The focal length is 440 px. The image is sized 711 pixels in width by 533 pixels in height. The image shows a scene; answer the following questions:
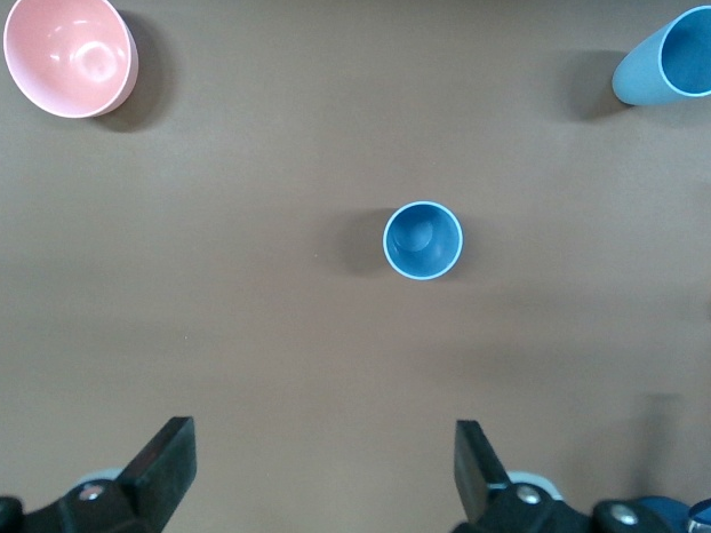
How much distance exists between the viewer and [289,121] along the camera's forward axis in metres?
0.527

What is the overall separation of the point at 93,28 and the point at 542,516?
61.8 centimetres

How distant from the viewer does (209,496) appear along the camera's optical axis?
61.6 cm

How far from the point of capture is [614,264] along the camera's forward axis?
1.778 feet

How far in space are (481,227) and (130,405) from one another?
519 millimetres

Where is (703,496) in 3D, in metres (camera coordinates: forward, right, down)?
(0.590, 0.471, 0.312)

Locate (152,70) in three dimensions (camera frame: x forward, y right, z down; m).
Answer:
(0.522, -0.240, -0.232)

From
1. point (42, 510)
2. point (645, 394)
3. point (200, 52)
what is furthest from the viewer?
point (645, 394)

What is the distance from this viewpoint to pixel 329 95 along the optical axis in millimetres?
520

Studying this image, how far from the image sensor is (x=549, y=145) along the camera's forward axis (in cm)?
52.2

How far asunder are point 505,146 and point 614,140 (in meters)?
0.128

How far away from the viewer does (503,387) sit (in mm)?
573

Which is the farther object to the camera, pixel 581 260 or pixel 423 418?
pixel 423 418

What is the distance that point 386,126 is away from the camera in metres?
0.524

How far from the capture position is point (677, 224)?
53.2 cm

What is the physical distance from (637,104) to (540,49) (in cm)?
12.6

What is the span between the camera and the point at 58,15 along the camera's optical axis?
0.489 meters

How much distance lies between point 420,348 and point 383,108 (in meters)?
0.300

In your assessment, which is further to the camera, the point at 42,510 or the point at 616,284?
the point at 616,284

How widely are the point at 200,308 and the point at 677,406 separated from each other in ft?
2.081

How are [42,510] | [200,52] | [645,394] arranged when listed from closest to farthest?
[42,510] < [200,52] < [645,394]

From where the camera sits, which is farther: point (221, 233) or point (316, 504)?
point (316, 504)

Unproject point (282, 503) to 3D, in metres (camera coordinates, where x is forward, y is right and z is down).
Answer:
(0.614, -0.102, 0.333)
